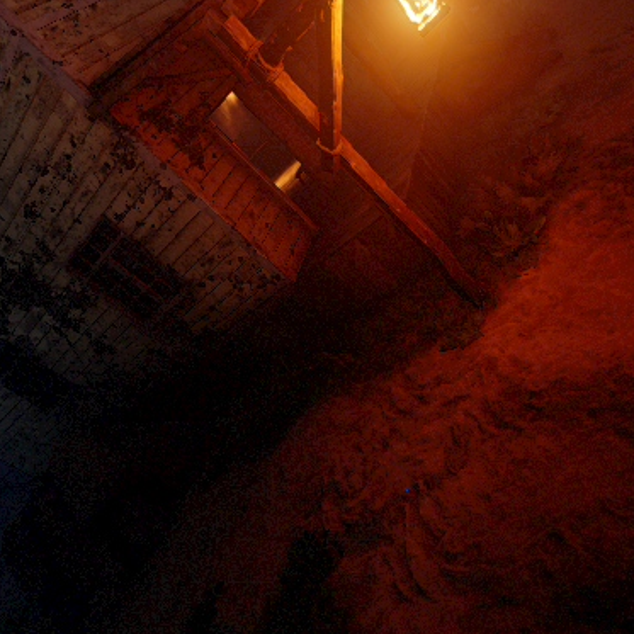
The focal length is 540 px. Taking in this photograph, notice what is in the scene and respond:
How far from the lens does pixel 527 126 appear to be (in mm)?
7533

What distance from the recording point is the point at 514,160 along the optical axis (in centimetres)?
724

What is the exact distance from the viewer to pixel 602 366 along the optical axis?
3.81m

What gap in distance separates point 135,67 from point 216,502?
525 cm

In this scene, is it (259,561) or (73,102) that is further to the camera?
(73,102)

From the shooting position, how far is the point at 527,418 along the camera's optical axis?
13.1 feet

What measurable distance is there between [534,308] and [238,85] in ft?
20.6

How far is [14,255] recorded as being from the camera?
8.51m

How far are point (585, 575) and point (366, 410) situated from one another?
10.4 ft

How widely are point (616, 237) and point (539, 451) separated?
2.18 m

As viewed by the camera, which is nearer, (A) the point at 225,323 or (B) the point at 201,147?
(B) the point at 201,147

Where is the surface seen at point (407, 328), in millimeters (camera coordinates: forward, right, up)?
(6399, 1082, -167)

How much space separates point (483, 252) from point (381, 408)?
203 cm

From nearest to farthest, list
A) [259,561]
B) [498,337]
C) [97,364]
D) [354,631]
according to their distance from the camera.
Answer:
[354,631] < [498,337] < [259,561] < [97,364]

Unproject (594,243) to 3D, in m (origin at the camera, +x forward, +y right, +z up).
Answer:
(4.86, 2.50, 0.64)

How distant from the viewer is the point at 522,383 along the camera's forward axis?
4306 millimetres

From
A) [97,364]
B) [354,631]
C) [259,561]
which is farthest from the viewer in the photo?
[97,364]

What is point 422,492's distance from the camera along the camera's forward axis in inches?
168

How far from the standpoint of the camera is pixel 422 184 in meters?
7.15

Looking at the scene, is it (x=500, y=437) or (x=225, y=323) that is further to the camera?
(x=225, y=323)

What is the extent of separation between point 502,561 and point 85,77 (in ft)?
21.8

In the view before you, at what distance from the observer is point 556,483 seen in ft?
11.2

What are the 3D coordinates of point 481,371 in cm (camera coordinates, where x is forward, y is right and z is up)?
(476, 148, -50)
